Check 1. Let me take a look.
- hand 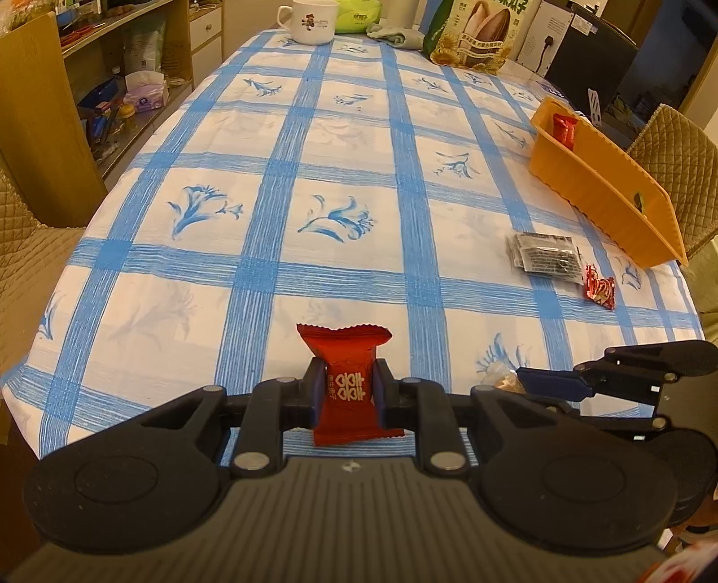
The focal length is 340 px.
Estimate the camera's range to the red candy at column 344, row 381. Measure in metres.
0.142

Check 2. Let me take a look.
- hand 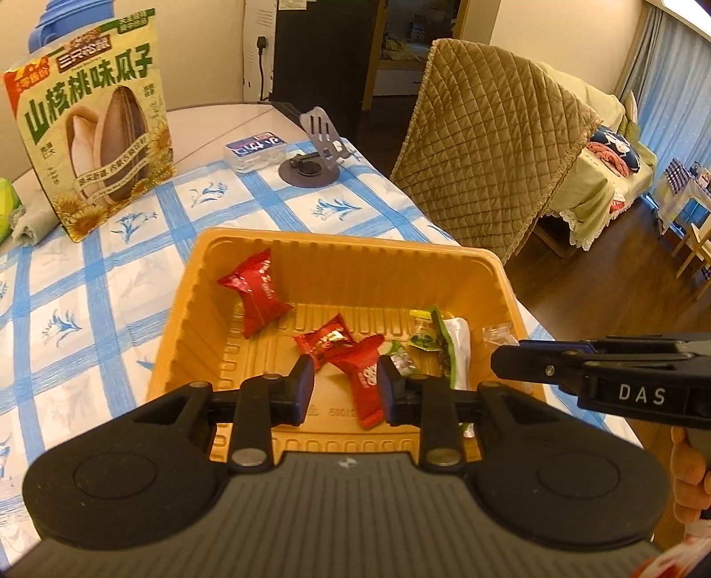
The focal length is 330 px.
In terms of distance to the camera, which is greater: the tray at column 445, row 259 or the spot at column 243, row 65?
spot at column 243, row 65

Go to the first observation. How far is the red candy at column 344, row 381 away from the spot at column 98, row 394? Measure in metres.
0.158

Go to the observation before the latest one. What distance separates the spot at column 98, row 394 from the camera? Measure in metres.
0.157

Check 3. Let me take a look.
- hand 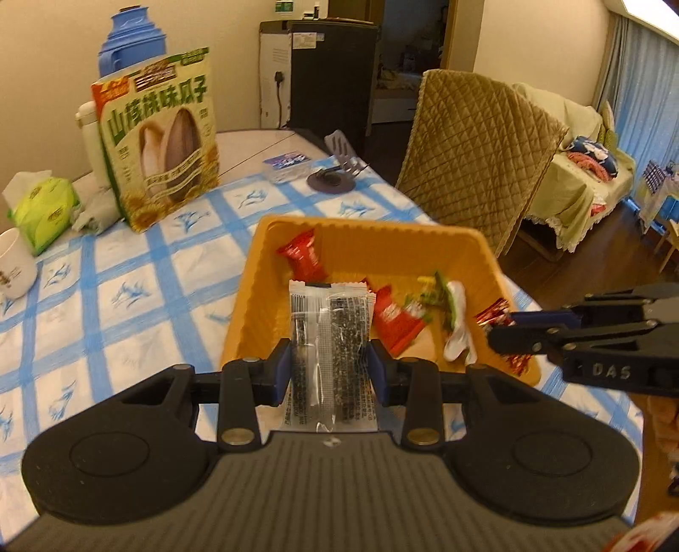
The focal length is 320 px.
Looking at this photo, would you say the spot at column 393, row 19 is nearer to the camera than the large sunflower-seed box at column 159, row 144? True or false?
false

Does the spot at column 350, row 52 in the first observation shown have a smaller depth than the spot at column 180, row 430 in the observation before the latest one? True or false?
false

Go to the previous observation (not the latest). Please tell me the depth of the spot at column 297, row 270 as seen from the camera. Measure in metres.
0.290

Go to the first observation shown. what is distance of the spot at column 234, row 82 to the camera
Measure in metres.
0.373

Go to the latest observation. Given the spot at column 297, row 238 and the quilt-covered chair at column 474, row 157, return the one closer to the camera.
spot at column 297, row 238

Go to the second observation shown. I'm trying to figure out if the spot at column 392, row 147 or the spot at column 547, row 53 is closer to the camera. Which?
spot at column 547, row 53

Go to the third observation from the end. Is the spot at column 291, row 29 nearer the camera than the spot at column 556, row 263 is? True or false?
false

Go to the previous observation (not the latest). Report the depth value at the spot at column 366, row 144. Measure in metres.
2.194

